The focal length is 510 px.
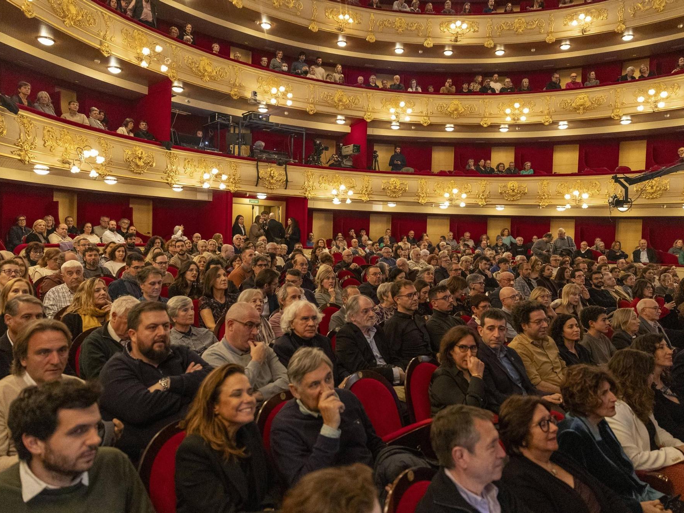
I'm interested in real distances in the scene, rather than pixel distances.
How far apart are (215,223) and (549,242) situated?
8919 mm

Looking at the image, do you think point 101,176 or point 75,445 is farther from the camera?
point 101,176

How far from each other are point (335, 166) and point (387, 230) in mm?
2815

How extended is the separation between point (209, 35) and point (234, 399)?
52.9 ft

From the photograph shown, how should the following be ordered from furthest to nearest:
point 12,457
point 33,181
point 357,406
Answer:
point 33,181, point 357,406, point 12,457

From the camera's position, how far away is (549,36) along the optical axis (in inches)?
648

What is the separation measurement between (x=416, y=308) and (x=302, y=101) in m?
13.0

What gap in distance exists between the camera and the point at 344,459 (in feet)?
7.11

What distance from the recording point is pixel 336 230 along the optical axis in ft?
58.1

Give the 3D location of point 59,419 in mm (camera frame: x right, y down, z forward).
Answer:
(-834, 481, 1517)

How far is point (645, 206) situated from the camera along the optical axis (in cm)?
1488

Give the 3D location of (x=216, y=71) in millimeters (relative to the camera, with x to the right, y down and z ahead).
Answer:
(-3422, -5084, 13979)

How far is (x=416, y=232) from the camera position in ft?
60.1

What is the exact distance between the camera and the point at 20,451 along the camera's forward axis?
1520 millimetres

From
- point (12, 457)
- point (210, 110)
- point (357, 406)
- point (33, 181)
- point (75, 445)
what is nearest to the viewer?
point (75, 445)

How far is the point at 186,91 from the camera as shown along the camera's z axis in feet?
46.2

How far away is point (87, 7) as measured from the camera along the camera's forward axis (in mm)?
10454

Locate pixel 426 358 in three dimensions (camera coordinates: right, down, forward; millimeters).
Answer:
(530, 635, 3153)

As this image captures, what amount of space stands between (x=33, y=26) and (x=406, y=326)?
969 centimetres

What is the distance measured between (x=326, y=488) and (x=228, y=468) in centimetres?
85

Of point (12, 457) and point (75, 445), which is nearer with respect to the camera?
point (75, 445)

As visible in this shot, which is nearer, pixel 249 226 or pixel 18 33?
pixel 18 33

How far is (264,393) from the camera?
2788 millimetres
